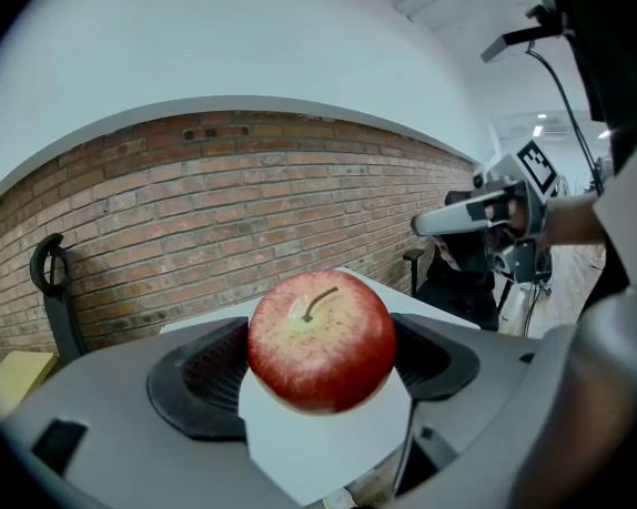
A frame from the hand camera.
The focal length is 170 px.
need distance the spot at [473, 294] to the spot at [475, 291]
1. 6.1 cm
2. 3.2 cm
1
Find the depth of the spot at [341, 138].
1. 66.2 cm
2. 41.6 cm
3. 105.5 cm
1
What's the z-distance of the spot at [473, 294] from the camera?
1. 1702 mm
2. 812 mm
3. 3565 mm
2
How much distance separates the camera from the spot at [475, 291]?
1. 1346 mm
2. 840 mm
2
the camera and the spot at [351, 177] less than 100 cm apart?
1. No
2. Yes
2
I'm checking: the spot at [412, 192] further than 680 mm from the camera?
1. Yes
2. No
1
